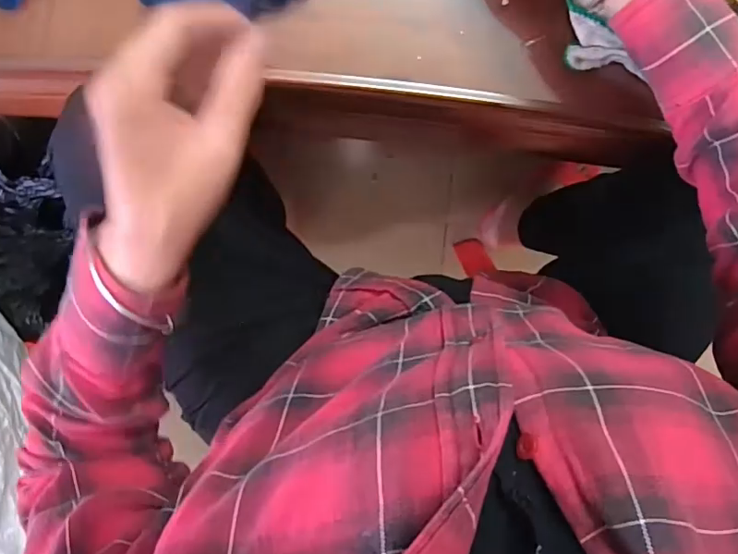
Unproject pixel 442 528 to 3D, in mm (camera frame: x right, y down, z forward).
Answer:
(23, 82, 172)

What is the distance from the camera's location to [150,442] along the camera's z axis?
0.340 metres

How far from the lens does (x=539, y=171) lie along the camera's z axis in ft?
2.798

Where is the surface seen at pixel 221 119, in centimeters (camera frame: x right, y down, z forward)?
(-6.6, -6.9, 24.1)

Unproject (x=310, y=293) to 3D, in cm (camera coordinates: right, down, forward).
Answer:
(-4.7, 1.3, 45.6)

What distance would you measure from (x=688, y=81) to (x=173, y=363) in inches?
16.40

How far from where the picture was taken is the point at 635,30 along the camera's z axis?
257mm

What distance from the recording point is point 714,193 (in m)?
0.280

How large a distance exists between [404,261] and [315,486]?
2.162 feet

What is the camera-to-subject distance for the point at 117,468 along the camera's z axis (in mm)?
305

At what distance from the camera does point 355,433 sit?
23.7 cm

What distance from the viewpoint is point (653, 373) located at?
0.791 ft

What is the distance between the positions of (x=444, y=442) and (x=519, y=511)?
41 millimetres

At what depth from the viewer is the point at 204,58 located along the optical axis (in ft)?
0.764

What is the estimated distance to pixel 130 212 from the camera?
24.1 centimetres
